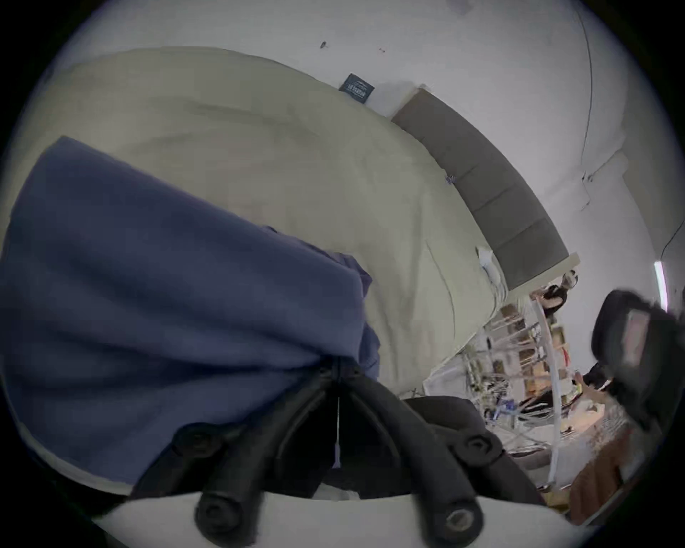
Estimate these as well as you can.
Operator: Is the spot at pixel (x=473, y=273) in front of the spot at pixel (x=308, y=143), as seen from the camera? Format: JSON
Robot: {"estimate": false}
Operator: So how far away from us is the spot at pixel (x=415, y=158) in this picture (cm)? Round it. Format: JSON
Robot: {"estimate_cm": 57}
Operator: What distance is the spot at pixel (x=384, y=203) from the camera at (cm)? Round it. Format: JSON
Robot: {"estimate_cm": 28}
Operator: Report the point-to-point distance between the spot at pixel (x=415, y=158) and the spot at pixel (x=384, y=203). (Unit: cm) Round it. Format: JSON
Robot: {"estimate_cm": 45}
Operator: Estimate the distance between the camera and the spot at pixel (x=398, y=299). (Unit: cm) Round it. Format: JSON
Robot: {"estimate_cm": 21}
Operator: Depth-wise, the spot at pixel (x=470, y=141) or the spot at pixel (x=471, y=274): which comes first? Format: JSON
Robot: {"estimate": "spot at pixel (x=471, y=274)"}
